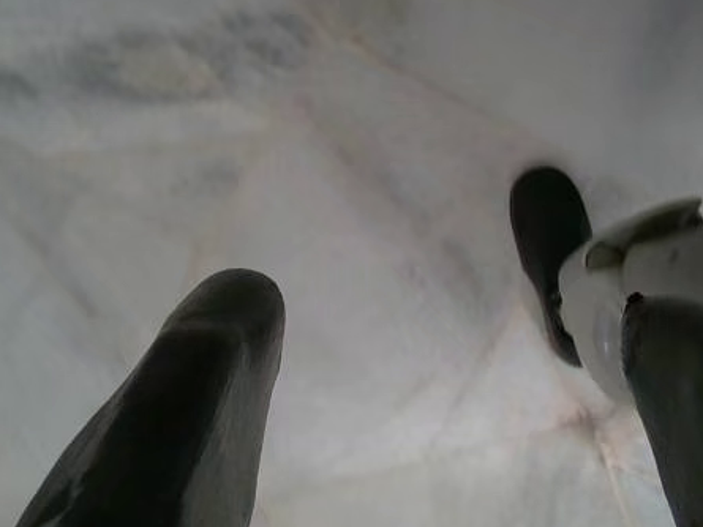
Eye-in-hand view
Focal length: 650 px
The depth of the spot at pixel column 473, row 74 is 61 cm.
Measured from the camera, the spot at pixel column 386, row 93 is 63 cm away.
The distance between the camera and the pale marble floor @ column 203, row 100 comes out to 66 cm.
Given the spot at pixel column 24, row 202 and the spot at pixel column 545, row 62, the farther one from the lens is the spot at pixel column 24, row 202.
